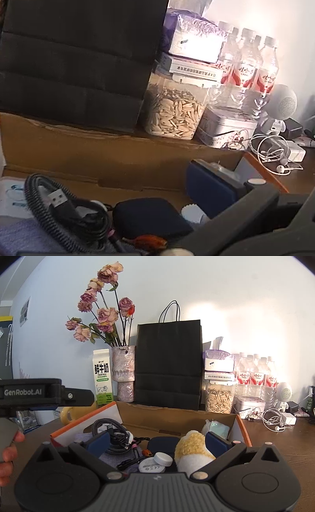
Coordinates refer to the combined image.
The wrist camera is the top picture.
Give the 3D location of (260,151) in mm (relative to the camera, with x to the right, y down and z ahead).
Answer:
(215, 53, 660)

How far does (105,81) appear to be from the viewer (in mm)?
534

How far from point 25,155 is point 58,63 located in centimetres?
20.0

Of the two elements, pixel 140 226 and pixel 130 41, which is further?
pixel 130 41

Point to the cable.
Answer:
(62,206)

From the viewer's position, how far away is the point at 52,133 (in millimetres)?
354

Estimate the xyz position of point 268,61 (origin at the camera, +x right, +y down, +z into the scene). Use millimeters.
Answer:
(258, -140, 713)

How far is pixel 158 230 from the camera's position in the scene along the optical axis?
0.306 metres

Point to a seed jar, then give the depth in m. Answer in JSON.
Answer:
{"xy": [174, 109], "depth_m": 0.584}

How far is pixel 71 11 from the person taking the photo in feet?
1.571

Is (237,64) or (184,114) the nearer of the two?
(184,114)

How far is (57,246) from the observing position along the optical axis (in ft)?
0.711

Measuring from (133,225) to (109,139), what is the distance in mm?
112

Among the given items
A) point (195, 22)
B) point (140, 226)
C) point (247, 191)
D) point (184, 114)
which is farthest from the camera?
point (184, 114)

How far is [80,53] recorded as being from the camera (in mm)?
507

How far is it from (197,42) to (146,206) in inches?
11.92

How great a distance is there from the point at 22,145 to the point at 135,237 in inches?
6.45

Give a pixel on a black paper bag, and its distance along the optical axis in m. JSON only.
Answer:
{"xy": [84, 34], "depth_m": 0.497}

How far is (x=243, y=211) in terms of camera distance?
0.286ft

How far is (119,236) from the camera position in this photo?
1.017 ft
